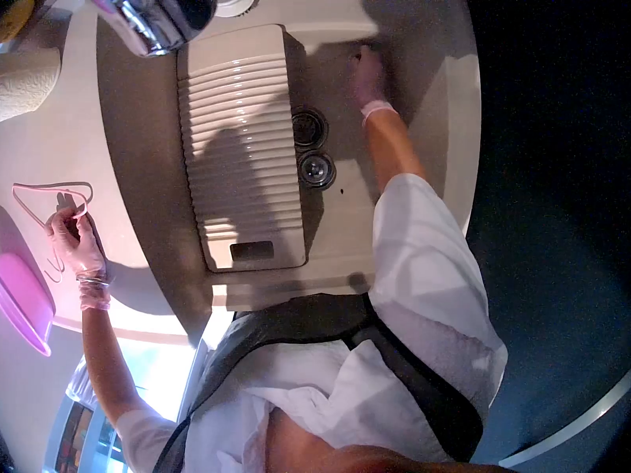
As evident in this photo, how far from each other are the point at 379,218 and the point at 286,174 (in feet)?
0.659

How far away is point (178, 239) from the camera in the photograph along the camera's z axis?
339 millimetres

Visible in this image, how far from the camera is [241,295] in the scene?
16.91 inches

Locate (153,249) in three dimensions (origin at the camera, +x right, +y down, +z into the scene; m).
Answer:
(-0.220, 0.018, 0.275)

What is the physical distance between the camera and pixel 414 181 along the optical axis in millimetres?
244

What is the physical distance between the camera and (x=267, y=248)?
16.89 inches

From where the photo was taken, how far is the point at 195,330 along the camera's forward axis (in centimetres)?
36.7

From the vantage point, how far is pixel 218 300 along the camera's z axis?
0.429 m

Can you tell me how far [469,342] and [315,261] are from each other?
1.167 feet

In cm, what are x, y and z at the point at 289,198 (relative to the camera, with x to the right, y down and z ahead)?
(-4.3, -6.4, 40.3)

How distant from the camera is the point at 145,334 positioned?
32.1 centimetres

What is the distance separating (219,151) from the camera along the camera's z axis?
0.368 m

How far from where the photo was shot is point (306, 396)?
6.15 inches

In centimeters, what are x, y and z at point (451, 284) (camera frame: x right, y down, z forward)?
(10.1, 3.5, 15.5)
